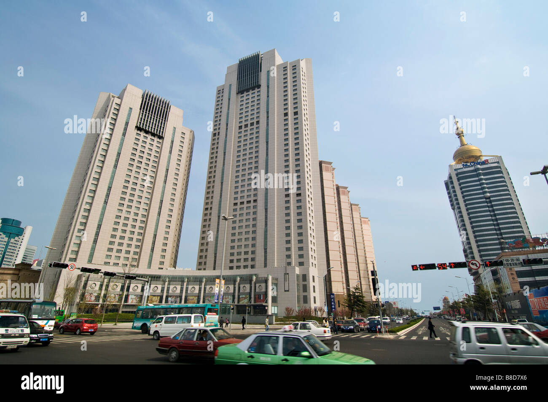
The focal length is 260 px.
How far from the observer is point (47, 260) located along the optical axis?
262 ft

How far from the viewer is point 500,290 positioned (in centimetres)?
6525

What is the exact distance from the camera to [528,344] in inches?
311

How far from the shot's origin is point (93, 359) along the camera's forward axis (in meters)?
11.2

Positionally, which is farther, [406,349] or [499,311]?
[499,311]

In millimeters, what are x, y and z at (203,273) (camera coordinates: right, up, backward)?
(-21124, -21948, -77812)

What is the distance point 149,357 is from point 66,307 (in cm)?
6926

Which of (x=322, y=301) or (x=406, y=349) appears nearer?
(x=406, y=349)

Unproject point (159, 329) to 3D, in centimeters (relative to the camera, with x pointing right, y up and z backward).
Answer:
(-1032, -1159, -2331)

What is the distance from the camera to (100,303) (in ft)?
219

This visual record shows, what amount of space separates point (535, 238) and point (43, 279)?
449ft

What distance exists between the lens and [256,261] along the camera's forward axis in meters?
79.1

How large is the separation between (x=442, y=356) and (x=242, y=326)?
2997 cm

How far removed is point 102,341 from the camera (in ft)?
63.9

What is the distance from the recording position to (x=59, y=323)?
117 ft

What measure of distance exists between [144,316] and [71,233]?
66.0m

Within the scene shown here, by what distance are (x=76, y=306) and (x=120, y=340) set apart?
59.5 meters

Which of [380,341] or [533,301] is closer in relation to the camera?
[380,341]

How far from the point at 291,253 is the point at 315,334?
55731 mm

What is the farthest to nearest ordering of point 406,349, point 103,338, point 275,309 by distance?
1. point 275,309
2. point 103,338
3. point 406,349

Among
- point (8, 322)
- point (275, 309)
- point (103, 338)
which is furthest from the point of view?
point (275, 309)

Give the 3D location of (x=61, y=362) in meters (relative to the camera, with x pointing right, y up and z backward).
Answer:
(-8.34, -6.36, -10.16)

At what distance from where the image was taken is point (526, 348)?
7.83 m
